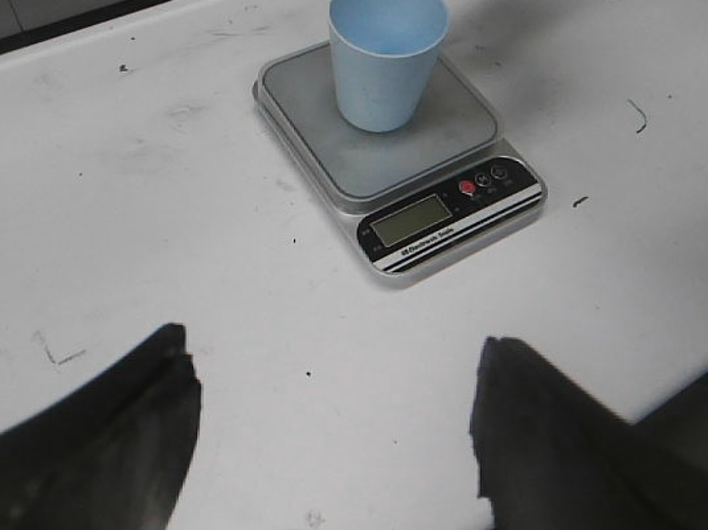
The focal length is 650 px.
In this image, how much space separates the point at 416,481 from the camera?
1.227 feet

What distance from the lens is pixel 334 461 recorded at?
376 mm

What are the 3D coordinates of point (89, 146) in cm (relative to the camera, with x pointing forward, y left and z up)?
(48.0, 19.7, 8.9)

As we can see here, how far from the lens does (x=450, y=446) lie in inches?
15.18

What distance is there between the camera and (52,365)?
15.55 inches

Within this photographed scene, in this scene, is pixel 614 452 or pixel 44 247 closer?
pixel 614 452

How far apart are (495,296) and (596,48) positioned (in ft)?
0.912

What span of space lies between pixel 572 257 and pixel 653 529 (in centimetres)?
40.5

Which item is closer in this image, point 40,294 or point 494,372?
point 494,372

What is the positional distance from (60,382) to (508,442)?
349mm

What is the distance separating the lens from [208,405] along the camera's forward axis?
15.27 inches

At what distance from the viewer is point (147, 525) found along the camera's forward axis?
0.096 m

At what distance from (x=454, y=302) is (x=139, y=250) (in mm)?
214

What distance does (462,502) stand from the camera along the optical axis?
0.370 meters

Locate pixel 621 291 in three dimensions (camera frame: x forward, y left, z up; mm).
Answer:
(446, -181, -18)

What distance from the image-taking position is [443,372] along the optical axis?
40.8 centimetres

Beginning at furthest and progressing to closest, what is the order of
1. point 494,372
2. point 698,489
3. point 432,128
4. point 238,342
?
1. point 432,128
2. point 238,342
3. point 494,372
4. point 698,489

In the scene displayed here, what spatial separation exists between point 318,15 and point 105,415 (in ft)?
1.780

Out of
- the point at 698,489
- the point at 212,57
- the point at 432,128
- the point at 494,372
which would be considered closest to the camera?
the point at 698,489

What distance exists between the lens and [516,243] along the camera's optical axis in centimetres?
45.9

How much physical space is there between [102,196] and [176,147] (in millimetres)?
65

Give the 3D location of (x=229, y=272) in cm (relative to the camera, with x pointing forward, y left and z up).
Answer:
(43.3, 8.3, -0.5)

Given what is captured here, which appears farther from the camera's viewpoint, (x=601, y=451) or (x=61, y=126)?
(x=61, y=126)
